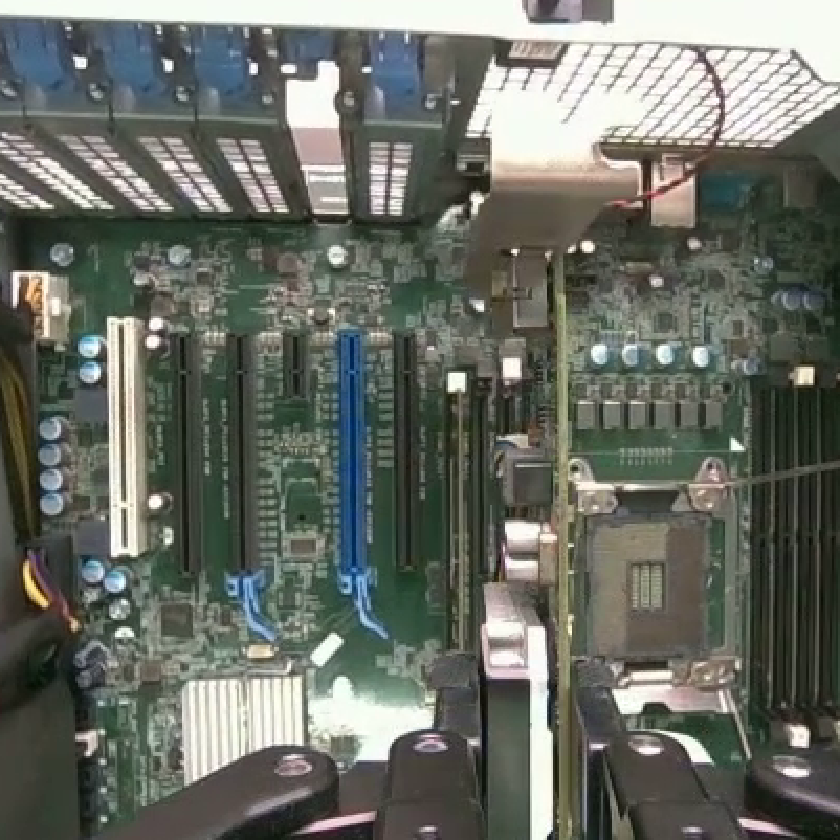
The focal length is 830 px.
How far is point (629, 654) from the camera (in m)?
0.327
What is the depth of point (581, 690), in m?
0.140
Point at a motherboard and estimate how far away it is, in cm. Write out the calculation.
Position in the image: (296, 436)
Endpoints: (46, 525), (738, 483)
Span in pixels = sqrt((738 - 46)^2 + (525 - 483)^2) = 693 px
Real span: about 26.5 cm
Distance from the camera = focal length * real span / span in pixels = 830 * 26.5 / 693 = 31.7 cm
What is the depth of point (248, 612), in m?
0.296
